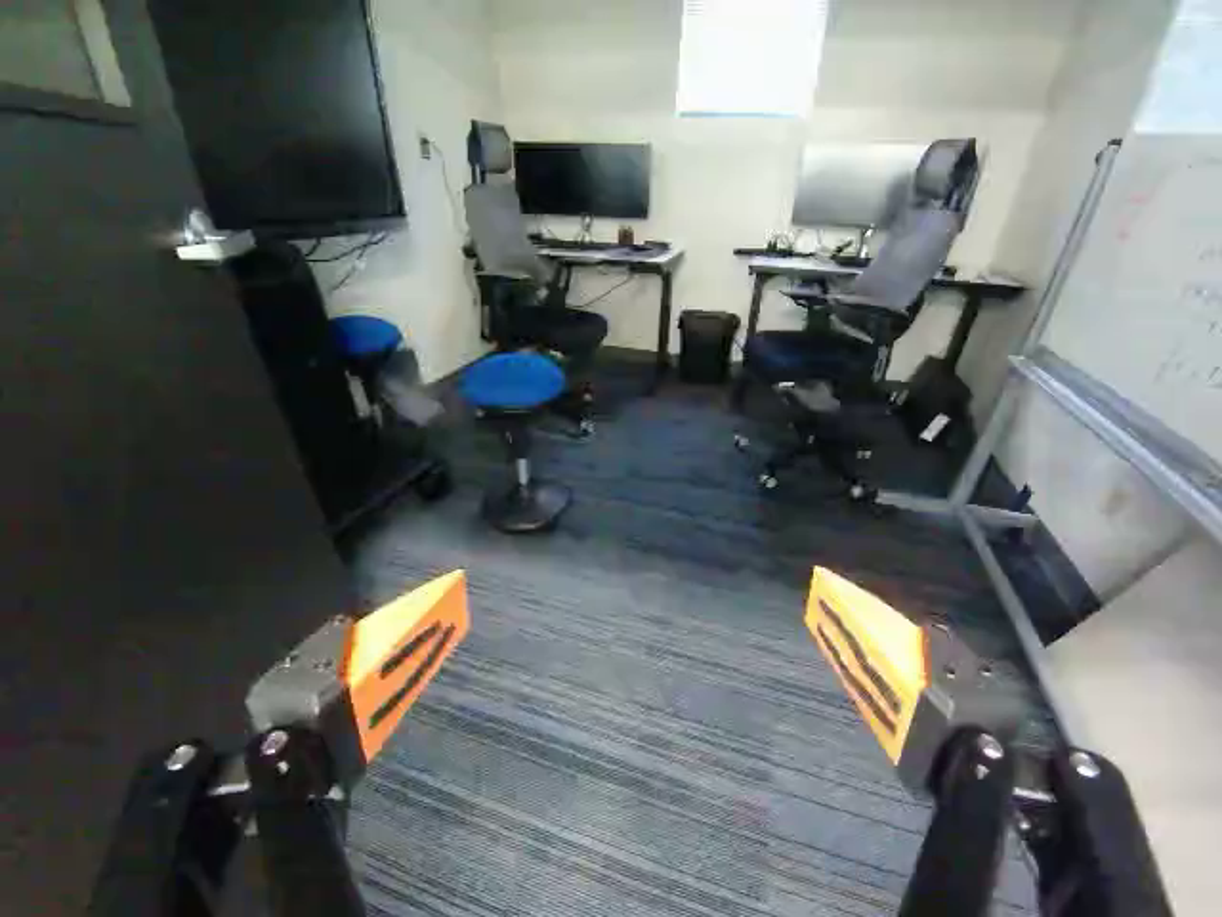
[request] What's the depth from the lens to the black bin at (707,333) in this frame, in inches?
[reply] 109.2
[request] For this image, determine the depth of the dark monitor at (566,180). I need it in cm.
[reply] 261.8
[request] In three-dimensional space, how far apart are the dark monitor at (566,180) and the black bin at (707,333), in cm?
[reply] 119.9
